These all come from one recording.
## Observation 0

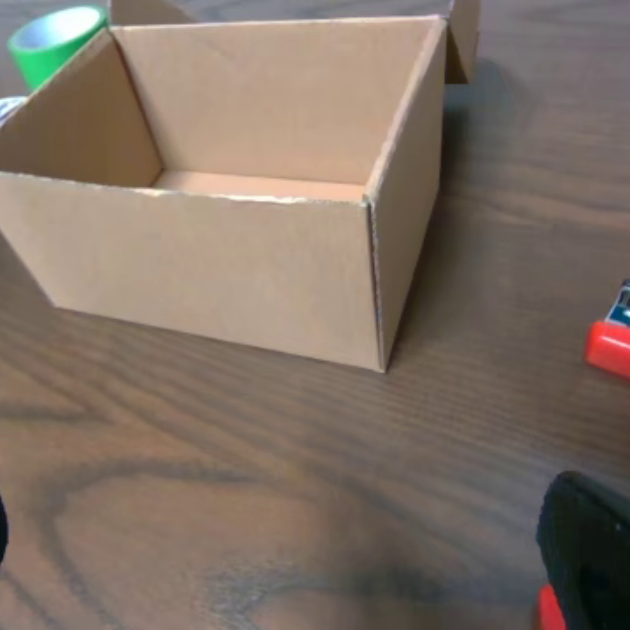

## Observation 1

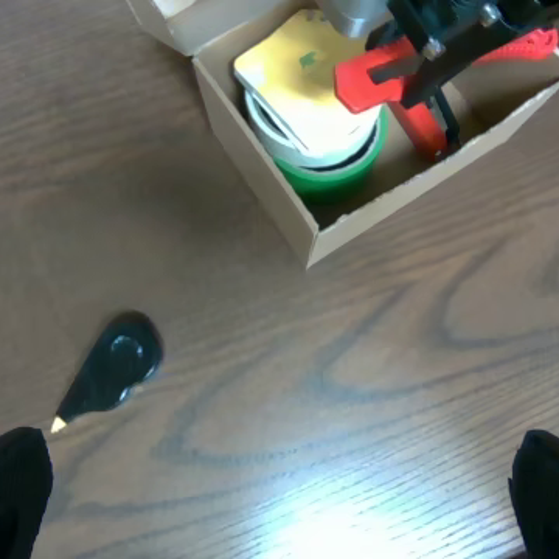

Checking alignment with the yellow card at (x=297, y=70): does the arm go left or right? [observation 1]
Right
